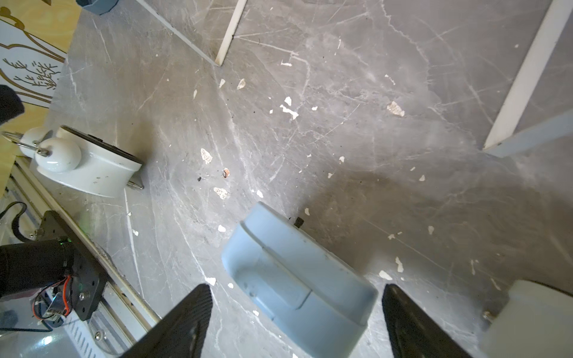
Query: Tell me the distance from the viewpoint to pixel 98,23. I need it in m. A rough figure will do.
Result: It's roughly 0.37 m from the lens.
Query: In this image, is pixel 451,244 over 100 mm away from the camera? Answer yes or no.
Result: yes
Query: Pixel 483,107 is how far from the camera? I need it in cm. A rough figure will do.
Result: It's about 15 cm away.
